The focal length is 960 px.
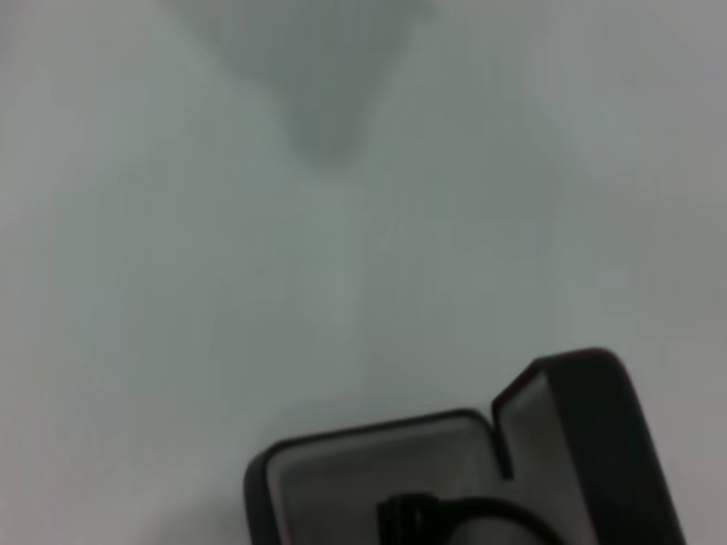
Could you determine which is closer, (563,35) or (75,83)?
(75,83)

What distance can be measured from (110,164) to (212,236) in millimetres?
32

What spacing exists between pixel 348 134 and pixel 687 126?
0.147 metres

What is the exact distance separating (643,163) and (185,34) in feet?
0.556

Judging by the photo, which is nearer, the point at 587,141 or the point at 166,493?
the point at 166,493

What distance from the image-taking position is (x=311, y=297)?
26.5 cm

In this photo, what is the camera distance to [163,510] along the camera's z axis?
0.744 feet

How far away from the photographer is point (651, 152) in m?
0.351

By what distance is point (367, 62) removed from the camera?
30.1 cm

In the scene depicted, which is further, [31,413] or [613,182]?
[613,182]

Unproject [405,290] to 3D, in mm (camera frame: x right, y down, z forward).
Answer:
(12, 5, 279)

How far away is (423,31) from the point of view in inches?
12.48

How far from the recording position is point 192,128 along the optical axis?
26.4 cm

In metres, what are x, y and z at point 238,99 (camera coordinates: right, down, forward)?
(-0.036, -0.049, 0.274)

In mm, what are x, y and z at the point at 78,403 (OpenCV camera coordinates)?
(-67, 31, 225)

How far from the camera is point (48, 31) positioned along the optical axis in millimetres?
251

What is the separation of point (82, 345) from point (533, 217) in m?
0.152

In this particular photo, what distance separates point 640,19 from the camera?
37.3cm

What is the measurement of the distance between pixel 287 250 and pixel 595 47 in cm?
15.8

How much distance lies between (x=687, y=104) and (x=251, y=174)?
0.614ft

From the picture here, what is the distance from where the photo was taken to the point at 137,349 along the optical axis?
23.7 centimetres
